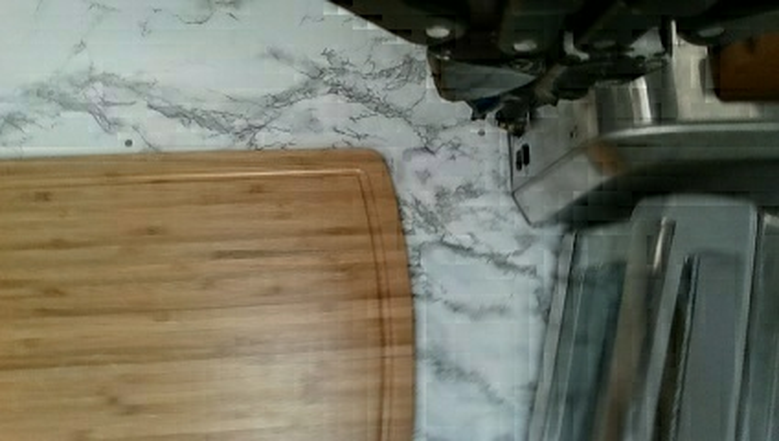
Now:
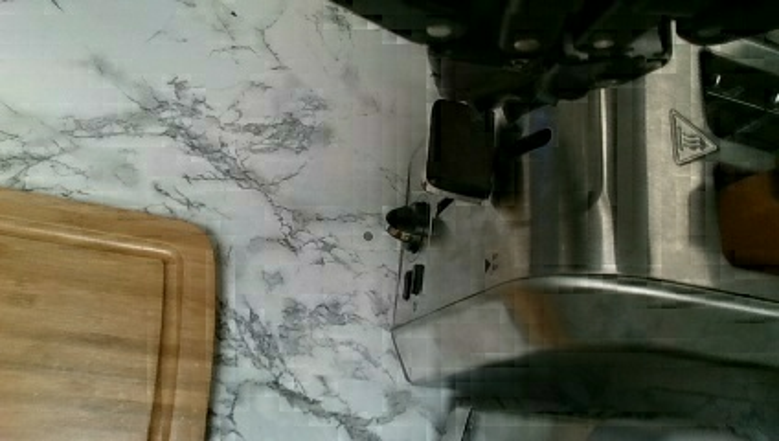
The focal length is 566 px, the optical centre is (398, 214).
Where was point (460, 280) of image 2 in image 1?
[556, 147]
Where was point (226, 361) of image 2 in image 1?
[408, 232]
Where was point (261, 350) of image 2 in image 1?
[428, 222]
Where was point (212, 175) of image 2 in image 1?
[367, 113]
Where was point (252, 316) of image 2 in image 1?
[417, 202]
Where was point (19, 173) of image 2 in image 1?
[251, 139]
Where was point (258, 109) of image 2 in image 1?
[384, 57]
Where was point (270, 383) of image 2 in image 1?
[438, 241]
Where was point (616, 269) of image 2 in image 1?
[652, 118]
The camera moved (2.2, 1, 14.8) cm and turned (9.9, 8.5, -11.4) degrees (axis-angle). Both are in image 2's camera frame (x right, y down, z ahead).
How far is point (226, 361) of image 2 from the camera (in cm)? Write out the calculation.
Same point in image 1: (408, 232)
Lens distortion: small
Without the rotation = (408, 232) rotated by (-9.9, -8.5, 11.4) degrees = (309, 325)
Disparity in x = 309 - 226 = 83 px
Pixels from centre = 309 - 398 = -89 px
Depth = (focal length * move right - pixels from centre * move ahead) / disparity = (566 * 2.2 - (-89) * 14.8) / 83 = (1245.2 - (-1317.2)) / 83 = 2562.4 / 83 = 30.9 cm
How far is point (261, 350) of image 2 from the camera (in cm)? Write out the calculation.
Same point in image 1: (428, 222)
Lens distortion: small
Without the rotation = (428, 222) rotated by (-9.9, -8.5, 11.4) degrees = (332, 318)
Disparity in x = 332 - 261 = 71 px
Pixels from centre = 332 - 398 = -66 px
Depth = (focal length * move right - pixels from centre * move ahead) / disparity = (566 * 2.2 - (-66) * 14.8) / 71 = (1245.2 - (-976.8)) / 71 = 2222 / 71 = 31.3 cm
